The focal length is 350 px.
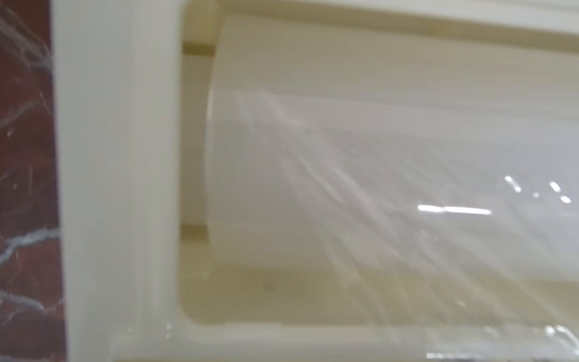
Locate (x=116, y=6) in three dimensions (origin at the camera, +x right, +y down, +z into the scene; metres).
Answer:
(-0.028, -0.027, 0.062)

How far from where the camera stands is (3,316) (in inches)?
5.95

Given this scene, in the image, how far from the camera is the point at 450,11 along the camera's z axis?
6.0 centimetres

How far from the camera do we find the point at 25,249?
0.146m

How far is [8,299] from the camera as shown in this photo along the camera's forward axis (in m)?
0.150

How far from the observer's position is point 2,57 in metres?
0.133

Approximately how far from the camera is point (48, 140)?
0.453 ft

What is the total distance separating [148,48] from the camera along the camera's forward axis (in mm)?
64

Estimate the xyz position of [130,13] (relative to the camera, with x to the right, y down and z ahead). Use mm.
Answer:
(-26, -26, 62)

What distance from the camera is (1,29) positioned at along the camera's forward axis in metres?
0.131

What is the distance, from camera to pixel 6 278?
148 mm
